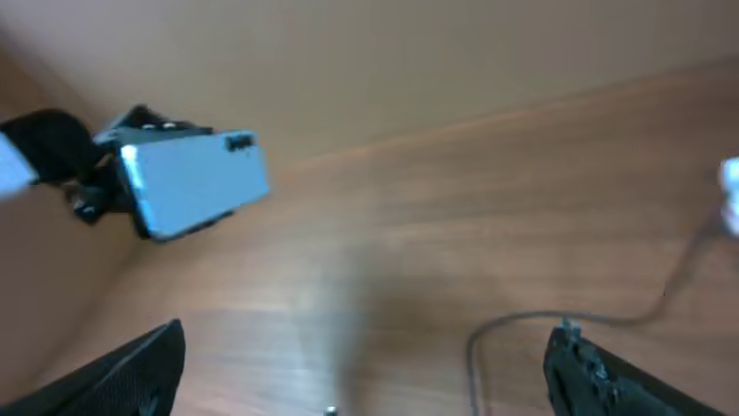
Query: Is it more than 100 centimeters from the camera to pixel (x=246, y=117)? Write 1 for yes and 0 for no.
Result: 0
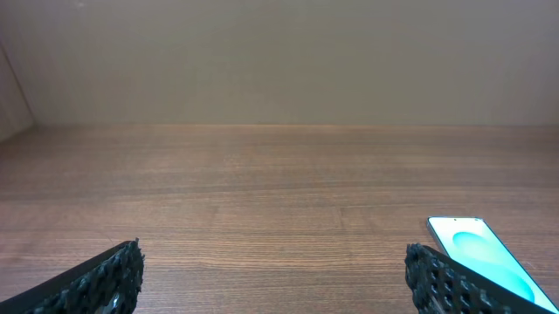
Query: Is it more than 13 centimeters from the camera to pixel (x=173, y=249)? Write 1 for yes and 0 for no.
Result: 1
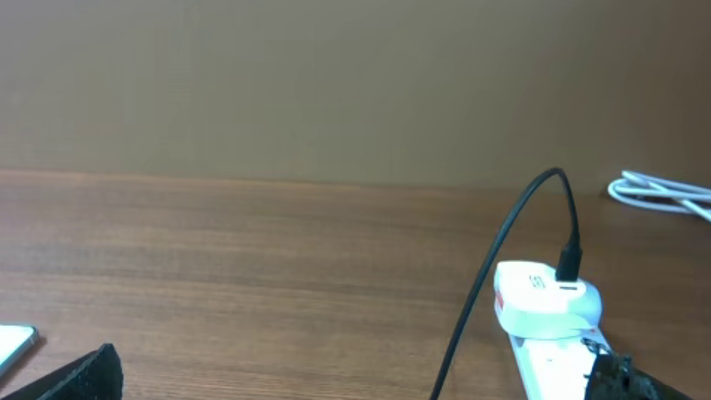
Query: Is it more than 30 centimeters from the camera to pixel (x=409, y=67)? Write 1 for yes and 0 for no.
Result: 1
